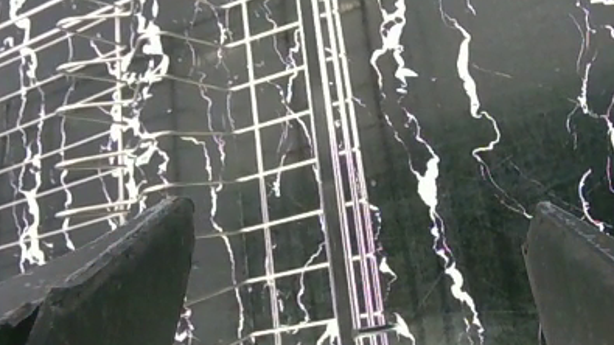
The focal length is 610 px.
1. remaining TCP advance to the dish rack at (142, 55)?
The dish rack is 26.9 cm ahead.
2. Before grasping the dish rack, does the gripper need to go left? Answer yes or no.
Yes
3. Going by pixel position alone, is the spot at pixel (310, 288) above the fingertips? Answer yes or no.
No.
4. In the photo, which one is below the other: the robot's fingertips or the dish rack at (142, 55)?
In the photo, the robot's fingertips are below the dish rack at (142, 55).
